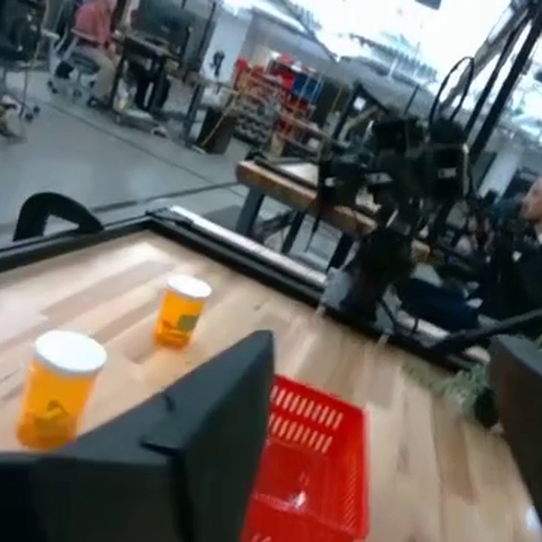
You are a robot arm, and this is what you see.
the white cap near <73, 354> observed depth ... 327 mm
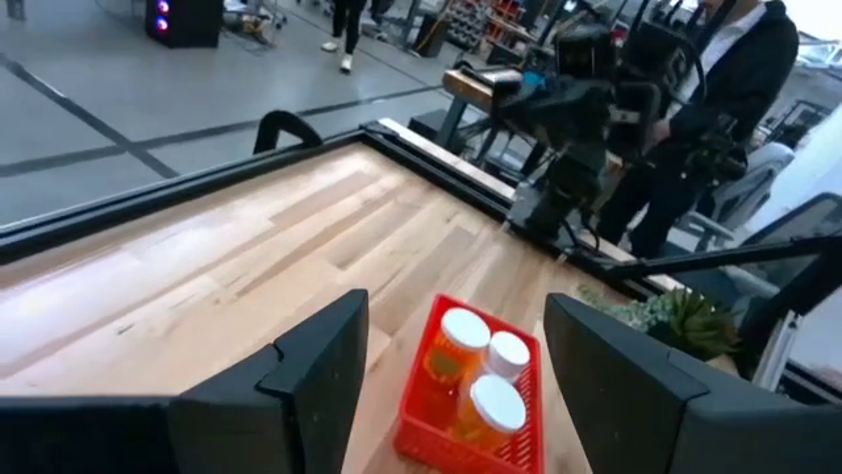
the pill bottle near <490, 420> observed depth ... 303 mm
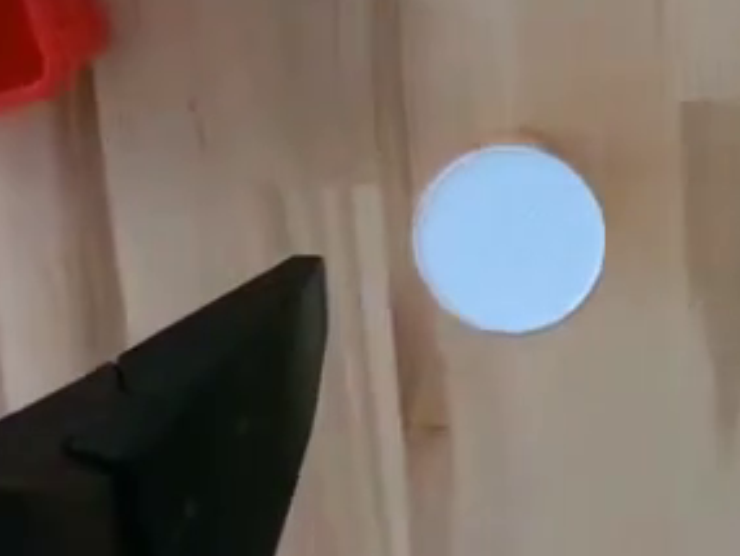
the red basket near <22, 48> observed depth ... 215 mm
